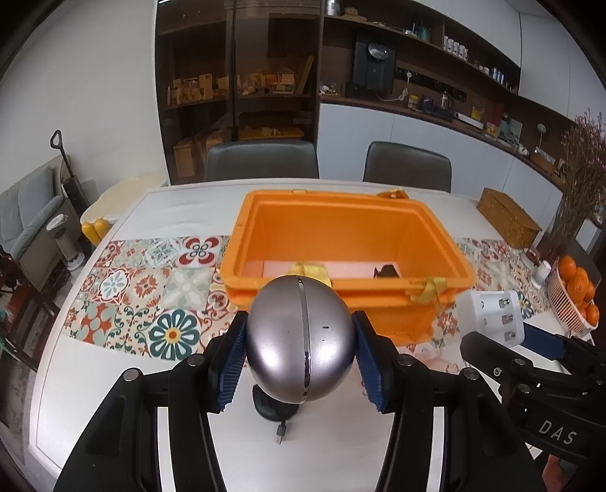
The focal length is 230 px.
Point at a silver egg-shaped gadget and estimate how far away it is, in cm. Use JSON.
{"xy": [300, 338], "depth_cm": 9.4}
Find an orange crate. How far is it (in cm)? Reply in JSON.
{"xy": [428, 235], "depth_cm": 31.9}
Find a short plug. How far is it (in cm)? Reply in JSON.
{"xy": [274, 410], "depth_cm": 22.5}
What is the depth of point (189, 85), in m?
0.92
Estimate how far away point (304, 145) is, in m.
0.70
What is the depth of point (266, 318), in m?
0.10
